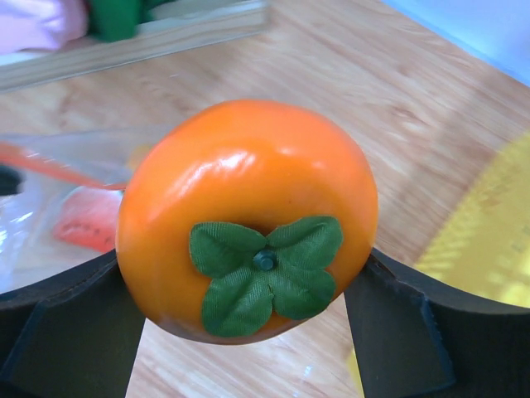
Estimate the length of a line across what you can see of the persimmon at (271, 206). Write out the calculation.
Physical size: about 8.3 cm
Edge pixels: (124, 280), (366, 159)
Size in the image = sqrt((366 - 124)^2 + (280 - 159)^2) = 271 px
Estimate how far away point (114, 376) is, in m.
0.102
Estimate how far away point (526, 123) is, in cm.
47.2
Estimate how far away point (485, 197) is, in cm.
37.1
